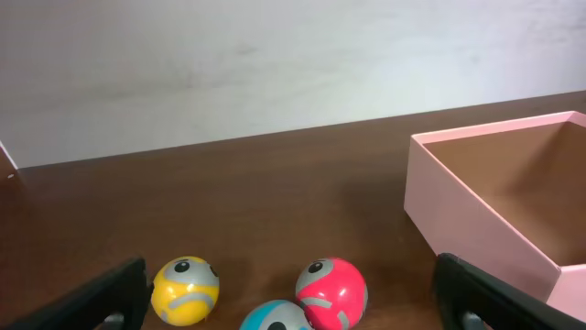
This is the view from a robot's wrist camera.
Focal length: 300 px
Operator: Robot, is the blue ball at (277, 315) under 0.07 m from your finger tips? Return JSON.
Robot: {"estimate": false}
